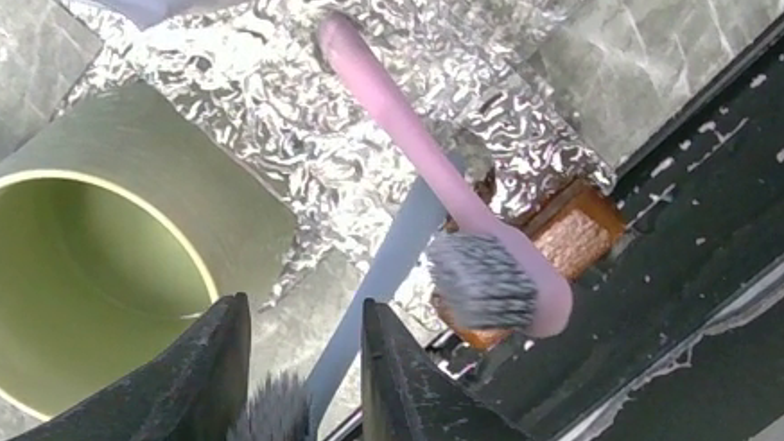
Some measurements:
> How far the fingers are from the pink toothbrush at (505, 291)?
The distance separating the pink toothbrush at (505, 291) from the fingertips is 49mm.
